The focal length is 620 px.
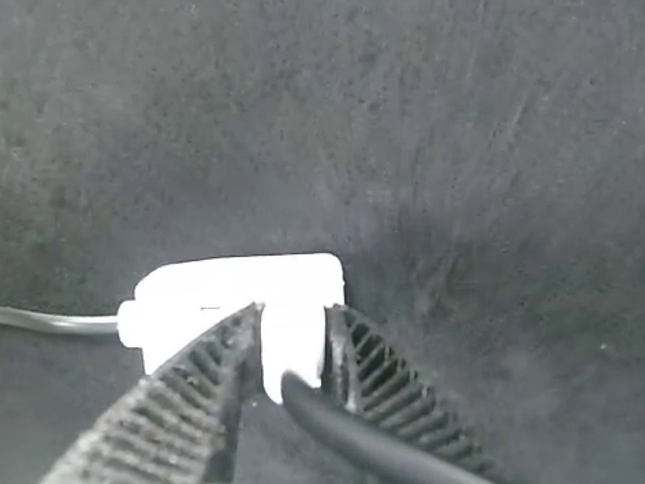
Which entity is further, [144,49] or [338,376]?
[144,49]

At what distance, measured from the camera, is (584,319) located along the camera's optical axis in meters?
0.155

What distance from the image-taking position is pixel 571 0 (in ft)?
0.467

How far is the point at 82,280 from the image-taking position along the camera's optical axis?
0.167m

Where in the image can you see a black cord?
(6, 317)

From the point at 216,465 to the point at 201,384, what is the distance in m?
0.015

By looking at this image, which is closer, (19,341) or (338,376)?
(338,376)

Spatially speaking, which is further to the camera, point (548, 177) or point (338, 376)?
point (548, 177)

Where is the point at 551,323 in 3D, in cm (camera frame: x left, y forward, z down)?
(-5.8, 15.6, 2.0)

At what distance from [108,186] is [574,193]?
0.117m

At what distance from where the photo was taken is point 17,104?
6.28 inches

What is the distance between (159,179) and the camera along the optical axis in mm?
159

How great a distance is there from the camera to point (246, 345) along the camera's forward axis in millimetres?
117

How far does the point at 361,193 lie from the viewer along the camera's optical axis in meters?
0.155

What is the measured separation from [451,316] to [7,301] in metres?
0.119

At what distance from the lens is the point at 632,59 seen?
14.3 centimetres

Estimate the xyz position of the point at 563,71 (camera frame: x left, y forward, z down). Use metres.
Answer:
(-0.056, 0.145, -0.040)

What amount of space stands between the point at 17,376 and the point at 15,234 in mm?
40
